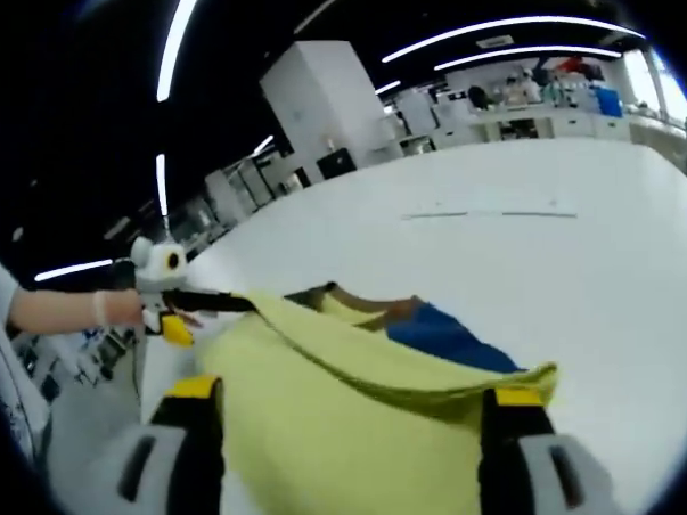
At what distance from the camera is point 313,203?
0.923 m

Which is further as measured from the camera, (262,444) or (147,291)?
(147,291)

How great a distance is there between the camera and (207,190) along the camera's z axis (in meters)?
5.034

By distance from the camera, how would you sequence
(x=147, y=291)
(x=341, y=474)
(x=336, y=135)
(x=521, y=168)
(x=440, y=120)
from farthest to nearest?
(x=336, y=135) > (x=440, y=120) > (x=521, y=168) > (x=147, y=291) > (x=341, y=474)

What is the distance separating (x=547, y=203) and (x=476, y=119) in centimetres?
219.2

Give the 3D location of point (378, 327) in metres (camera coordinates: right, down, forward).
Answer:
(0.031, 0.062, 0.204)

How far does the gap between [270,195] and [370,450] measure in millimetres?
6169

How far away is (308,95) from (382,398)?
3026 mm

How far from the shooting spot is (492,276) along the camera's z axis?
20.2 centimetres

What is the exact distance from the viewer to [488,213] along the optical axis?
0.300 metres

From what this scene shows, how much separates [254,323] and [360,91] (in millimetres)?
3142

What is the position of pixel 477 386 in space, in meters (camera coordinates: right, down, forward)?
(0.066, 0.063, 0.092)

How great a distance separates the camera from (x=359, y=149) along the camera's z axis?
100.23 inches

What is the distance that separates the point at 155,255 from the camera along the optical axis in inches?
9.92

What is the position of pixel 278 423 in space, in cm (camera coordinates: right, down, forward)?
(-5.4, 13.4, 15.6)

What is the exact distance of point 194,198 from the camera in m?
4.866

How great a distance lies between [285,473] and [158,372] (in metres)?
0.398

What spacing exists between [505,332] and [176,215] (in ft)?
20.187

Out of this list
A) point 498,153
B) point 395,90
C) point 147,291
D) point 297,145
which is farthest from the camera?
point 395,90

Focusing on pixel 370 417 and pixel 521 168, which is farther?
pixel 521 168

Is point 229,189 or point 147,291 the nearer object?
point 147,291

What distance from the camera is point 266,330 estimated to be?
0.907 feet

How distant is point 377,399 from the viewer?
0.472ft
